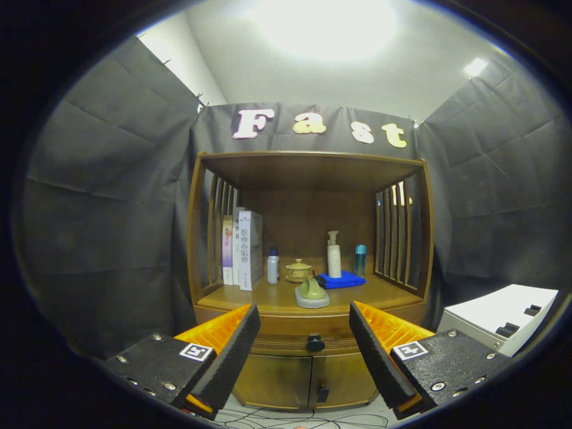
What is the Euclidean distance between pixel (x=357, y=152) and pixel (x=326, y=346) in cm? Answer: 129.7 cm.
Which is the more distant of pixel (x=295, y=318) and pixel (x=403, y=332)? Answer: Pixel (x=295, y=318).
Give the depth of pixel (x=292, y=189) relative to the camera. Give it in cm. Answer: 72.5 cm.
